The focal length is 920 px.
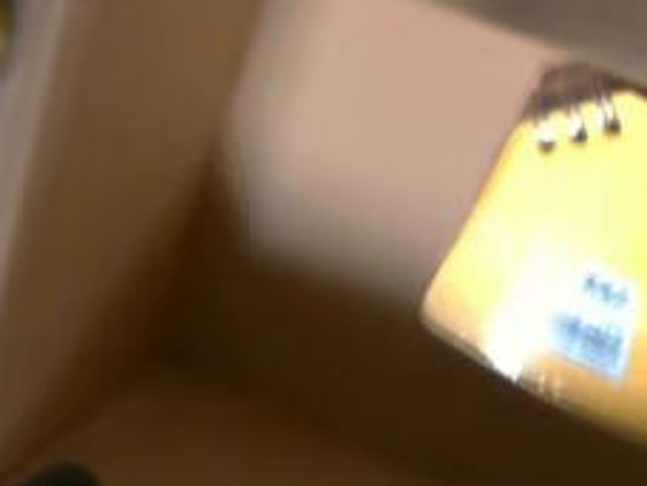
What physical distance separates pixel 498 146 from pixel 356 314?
6.4 cm

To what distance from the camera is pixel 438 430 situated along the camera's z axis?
271 millimetres

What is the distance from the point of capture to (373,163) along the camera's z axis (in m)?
0.26

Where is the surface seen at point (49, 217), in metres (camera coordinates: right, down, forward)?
(-0.052, -0.005, 0.188)

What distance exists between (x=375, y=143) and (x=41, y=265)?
9.8 centimetres

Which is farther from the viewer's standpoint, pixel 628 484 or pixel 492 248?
pixel 628 484

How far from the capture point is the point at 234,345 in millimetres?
281

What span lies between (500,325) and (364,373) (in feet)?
0.16

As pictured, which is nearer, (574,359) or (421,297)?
(574,359)

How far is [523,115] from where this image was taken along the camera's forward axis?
0.24 metres

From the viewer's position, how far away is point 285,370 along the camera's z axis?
279mm

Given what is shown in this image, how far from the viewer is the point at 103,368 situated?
0.25 m

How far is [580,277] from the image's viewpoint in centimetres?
23.0

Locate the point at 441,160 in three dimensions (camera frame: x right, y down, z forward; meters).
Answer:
(0.033, -0.023, 0.250)

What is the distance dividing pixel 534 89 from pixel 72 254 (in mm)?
118

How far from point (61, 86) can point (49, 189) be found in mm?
22

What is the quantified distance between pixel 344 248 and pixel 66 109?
106mm

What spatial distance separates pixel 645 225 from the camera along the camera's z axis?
22.1 cm

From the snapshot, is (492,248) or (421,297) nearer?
(492,248)

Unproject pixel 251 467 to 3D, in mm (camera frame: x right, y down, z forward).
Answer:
(-18, 59, 252)

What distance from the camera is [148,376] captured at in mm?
272
